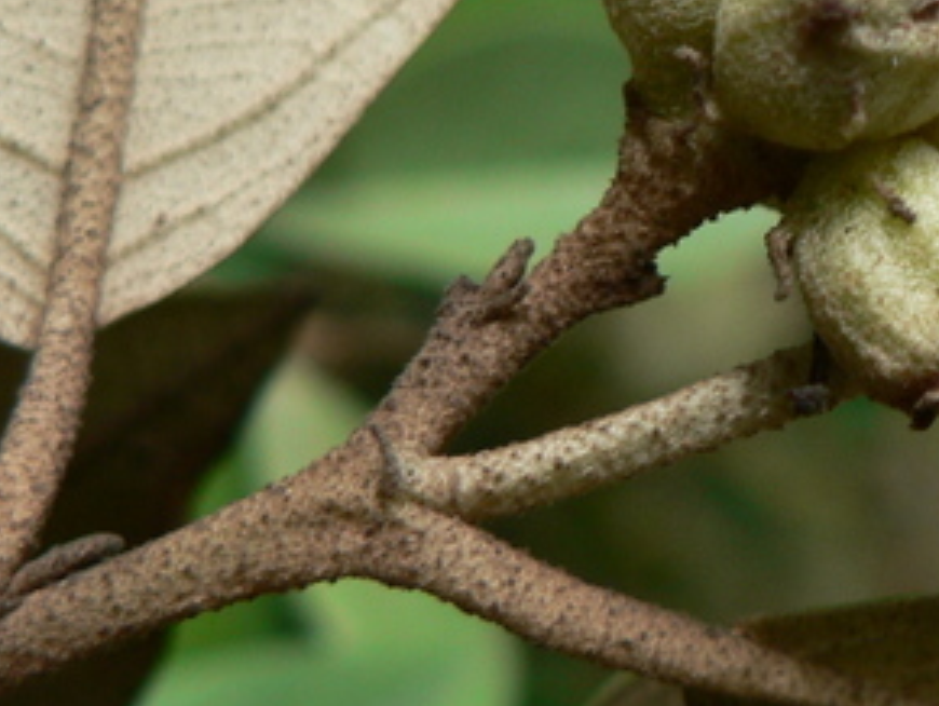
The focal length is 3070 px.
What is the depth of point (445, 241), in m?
0.174
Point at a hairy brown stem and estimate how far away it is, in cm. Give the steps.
Pixel: (574, 273)
Edge pixels: (377, 438), (739, 134)
Span in pixels = √((739 - 377)² + (438 - 134)²) = 473 px
Actual span ≈ 1.4 cm
Depth = focal length · actual span / span in pixels = 3070 · 1.4 / 473 = 9.1 cm
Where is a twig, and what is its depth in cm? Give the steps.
Pixel: (616, 442)
Edge pixels: (412, 497), (811, 383)
Span in pixels = √((811 - 412)² + (497 - 383)²) = 415 px
Actual span ≈ 1.2 cm
Depth = focal length · actual span / span in pixels = 3070 · 1.2 / 415 = 8.9 cm
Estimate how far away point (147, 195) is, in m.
0.096
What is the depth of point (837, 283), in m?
0.085
